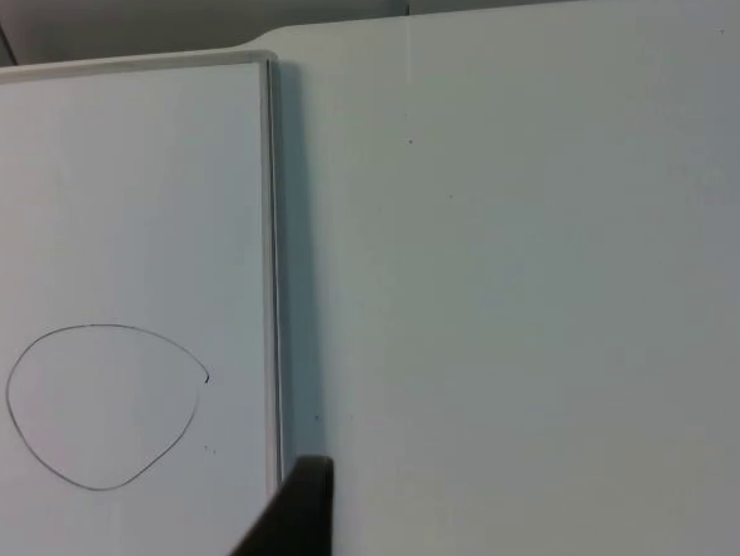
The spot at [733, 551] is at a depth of thirty-eight centimetres.
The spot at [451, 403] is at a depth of forty-four centimetres.
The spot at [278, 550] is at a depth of nine centimetres.
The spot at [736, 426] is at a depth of forty-two centimetres.
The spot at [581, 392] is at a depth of forty-four centimetres.
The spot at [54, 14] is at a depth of seventy-five centimetres.
